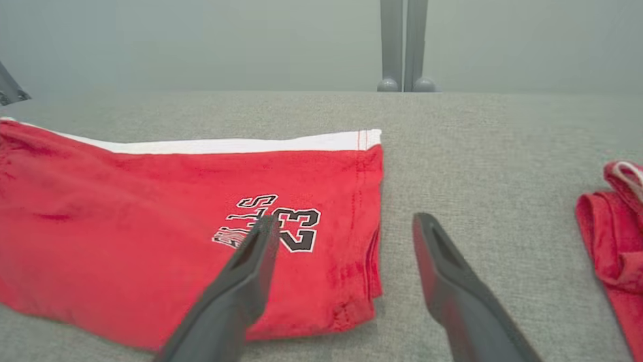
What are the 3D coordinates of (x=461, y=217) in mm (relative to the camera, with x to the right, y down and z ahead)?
(87, 23, 204)

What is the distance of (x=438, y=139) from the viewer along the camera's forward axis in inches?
10.60

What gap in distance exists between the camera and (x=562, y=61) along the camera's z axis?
1.747ft

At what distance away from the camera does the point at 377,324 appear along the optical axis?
163 mm

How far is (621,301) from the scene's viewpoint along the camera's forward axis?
0.152 m

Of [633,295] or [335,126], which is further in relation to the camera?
[335,126]

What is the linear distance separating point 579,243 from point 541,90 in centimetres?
49.7

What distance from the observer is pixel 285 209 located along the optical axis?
219mm

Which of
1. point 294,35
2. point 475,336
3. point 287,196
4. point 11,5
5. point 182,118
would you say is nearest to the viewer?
point 475,336

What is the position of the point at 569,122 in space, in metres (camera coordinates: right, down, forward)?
(0.206, -0.049, 0.271)

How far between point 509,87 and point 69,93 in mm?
1025

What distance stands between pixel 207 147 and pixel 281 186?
6.9 cm

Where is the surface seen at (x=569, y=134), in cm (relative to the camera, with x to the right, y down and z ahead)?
(19.5, -3.7, 25.7)

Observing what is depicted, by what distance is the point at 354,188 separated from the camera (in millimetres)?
219

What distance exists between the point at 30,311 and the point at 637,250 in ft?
1.099

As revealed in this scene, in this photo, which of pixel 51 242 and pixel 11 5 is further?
pixel 11 5

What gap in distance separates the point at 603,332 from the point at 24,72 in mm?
1198

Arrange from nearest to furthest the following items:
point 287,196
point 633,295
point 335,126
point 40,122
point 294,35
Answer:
point 633,295 → point 287,196 → point 335,126 → point 40,122 → point 294,35

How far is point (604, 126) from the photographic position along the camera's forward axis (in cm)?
26.1

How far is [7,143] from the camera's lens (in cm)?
25.8

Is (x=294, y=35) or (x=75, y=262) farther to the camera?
(x=294, y=35)

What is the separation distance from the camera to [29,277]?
182 millimetres

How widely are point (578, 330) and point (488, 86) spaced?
53.4cm
